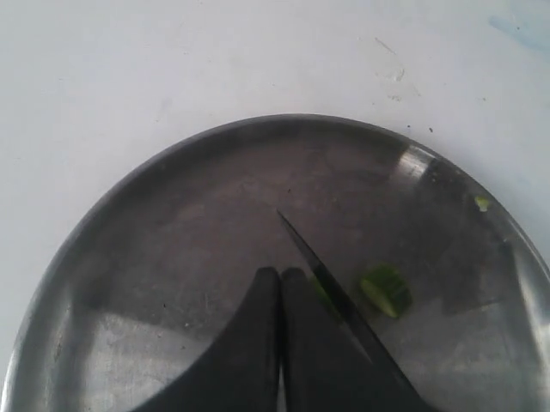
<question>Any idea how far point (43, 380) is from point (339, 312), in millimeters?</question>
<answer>134 millimeters.</answer>
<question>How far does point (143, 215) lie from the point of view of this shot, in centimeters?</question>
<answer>20.7 centimeters.</answer>
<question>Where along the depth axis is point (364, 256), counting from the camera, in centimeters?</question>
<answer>22.4 centimeters.</answer>
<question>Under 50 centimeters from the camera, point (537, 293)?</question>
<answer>Yes.</answer>
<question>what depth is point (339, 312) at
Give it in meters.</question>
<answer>0.211 meters.</answer>
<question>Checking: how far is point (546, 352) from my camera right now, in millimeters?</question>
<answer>220 millimeters.</answer>
